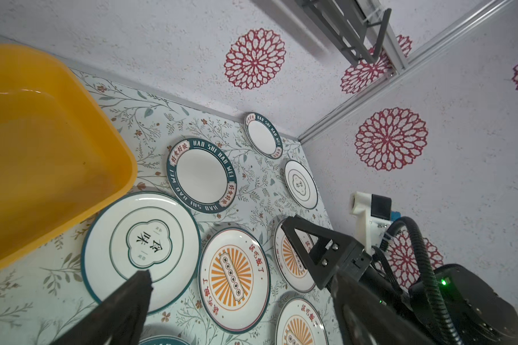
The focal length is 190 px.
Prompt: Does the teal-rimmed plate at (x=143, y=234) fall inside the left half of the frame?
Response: yes

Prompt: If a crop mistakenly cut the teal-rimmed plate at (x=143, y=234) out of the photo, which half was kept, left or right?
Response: right

